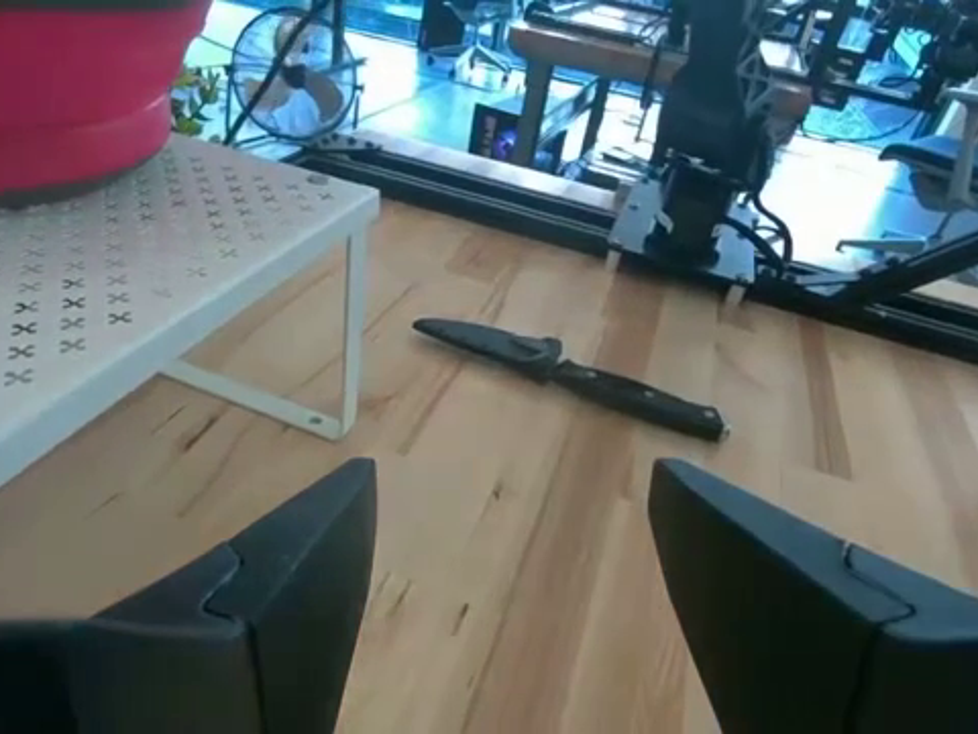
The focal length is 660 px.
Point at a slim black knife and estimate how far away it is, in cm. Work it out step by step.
Position in the image: (530, 355)
Opposite edges: (442, 318), (728, 432)
Apparent size = sqrt((728 - 442)**2 + (432 - 318)**2) = 308 px
Actual size ~ 19.4 cm
Distance from the camera = focal length * actual size / apparent size = 660 * 19.4 / 308 = 41.6 cm
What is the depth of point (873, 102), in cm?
166.5
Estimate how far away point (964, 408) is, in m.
0.47
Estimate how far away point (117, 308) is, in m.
0.18
